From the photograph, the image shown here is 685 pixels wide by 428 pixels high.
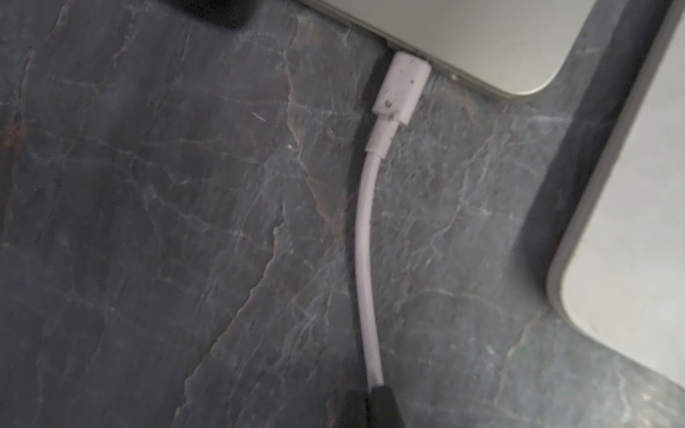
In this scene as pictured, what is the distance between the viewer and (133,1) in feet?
0.418

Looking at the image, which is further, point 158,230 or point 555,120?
point 158,230

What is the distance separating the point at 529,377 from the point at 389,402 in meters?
0.039

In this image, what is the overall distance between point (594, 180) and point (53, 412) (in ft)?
0.560

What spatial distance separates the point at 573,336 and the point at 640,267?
0.078 feet

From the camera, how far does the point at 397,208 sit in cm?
10.7

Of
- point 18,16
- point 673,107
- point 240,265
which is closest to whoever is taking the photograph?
point 673,107

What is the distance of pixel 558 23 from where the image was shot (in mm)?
91

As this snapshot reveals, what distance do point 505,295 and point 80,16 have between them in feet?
0.529

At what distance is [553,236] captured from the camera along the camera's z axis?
0.099 metres

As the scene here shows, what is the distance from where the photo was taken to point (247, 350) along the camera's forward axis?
0.114 meters

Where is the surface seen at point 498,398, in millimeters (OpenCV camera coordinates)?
(41, 46, 100)

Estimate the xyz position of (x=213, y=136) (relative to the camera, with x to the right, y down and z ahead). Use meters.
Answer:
(-0.040, -0.023, 0.119)

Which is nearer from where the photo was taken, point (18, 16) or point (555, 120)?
point (555, 120)

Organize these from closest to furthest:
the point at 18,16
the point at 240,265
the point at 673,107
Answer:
the point at 673,107
the point at 240,265
the point at 18,16

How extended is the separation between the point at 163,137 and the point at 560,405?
135 millimetres

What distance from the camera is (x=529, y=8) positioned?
3.70 inches

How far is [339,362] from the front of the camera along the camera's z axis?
4.26 inches

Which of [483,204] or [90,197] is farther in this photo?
[90,197]

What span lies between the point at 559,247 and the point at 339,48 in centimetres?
8.0

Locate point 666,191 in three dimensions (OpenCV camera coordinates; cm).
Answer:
(7.5, -0.5, 8.3)

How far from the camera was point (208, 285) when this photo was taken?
0.384 ft

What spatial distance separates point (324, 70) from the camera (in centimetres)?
11.3
